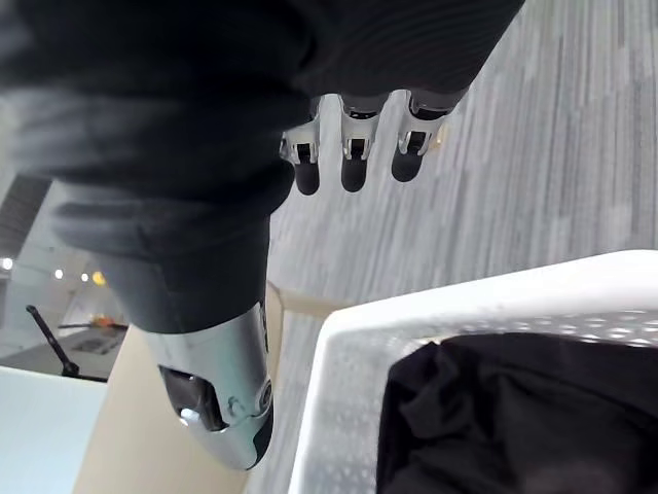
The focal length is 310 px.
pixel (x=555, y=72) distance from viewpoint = 29 in
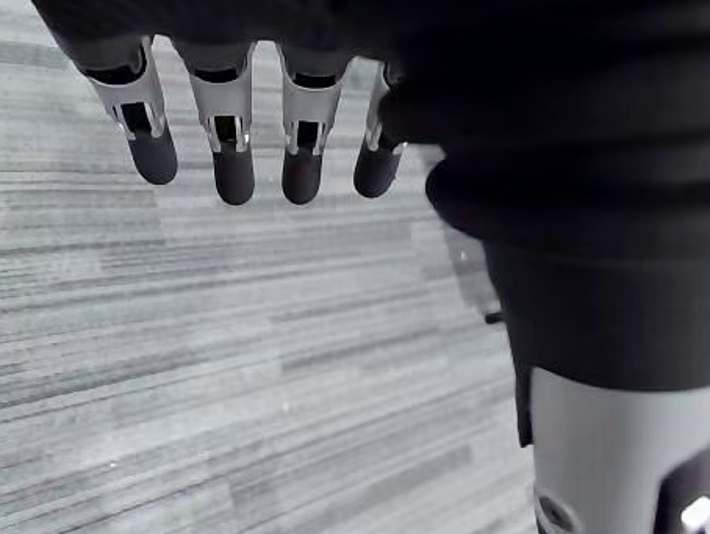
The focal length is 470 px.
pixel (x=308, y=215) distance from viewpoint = 30 in
